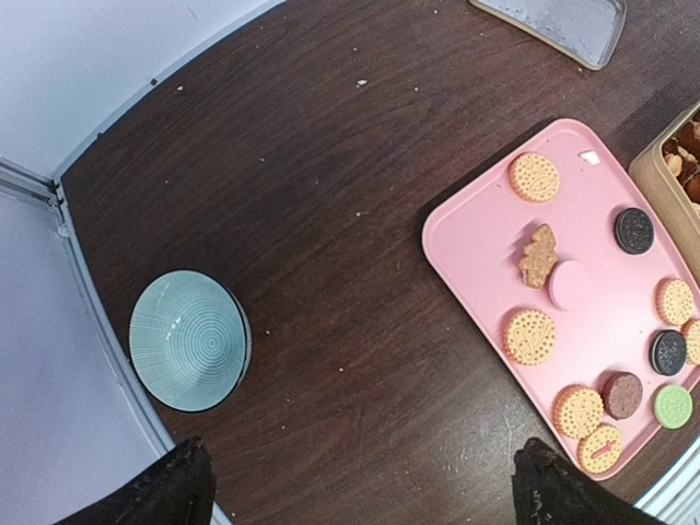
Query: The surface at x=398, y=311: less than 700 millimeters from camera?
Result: yes
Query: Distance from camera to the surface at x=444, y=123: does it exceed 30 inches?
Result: no
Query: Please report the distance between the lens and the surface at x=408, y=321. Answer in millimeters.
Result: 306 millimeters
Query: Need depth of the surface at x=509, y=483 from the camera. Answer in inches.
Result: 11.0 inches
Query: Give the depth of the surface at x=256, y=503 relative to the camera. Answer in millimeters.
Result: 294 millimeters
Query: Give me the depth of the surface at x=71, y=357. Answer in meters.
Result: 0.308 meters
